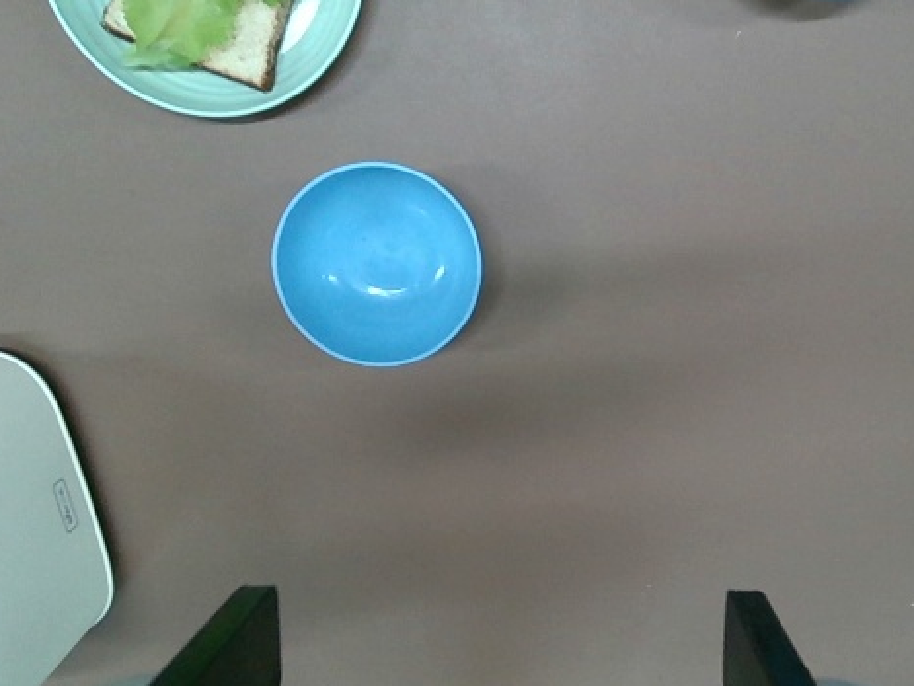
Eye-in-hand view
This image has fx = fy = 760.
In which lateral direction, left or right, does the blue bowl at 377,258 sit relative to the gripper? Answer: The blue bowl at 377,258? left.
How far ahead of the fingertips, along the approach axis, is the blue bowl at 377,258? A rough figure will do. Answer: 36 centimetres in the pointing direction.
